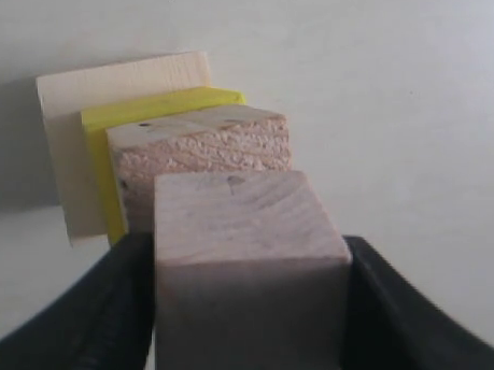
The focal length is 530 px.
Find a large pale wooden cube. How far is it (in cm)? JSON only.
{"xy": [253, 259], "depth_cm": 9.5}
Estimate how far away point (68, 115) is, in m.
0.238
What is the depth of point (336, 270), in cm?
9.9
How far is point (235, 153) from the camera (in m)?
0.150
